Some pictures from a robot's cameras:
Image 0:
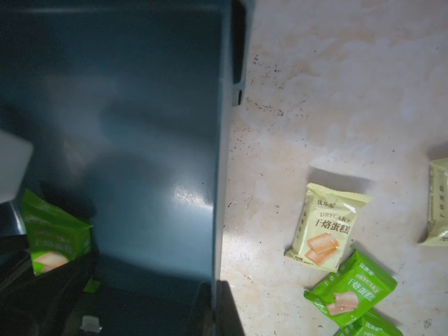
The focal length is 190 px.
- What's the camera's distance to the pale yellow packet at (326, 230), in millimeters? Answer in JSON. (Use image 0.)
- {"result_mm": 183}
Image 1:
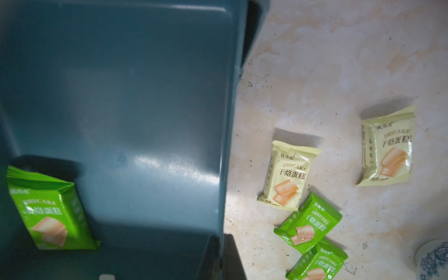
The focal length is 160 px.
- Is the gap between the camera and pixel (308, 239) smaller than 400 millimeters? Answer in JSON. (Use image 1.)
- {"result": true}
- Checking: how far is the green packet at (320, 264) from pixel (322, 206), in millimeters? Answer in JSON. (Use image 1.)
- {"result_mm": 85}
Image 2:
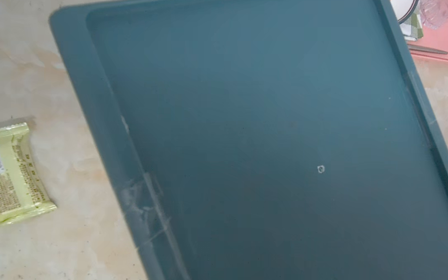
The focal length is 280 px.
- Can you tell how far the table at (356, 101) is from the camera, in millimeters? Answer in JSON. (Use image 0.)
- {"result_mm": 174}
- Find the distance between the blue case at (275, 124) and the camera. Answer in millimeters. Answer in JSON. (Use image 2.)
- {"result_mm": 140}
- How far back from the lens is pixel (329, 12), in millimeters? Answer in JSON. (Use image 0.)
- {"result_mm": 164}
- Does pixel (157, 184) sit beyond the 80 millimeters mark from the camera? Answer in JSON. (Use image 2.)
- {"result": true}
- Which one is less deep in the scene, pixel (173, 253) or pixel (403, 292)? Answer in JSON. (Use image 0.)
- {"result": "pixel (173, 253)"}
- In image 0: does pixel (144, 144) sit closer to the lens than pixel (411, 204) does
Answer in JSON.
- {"result": true}
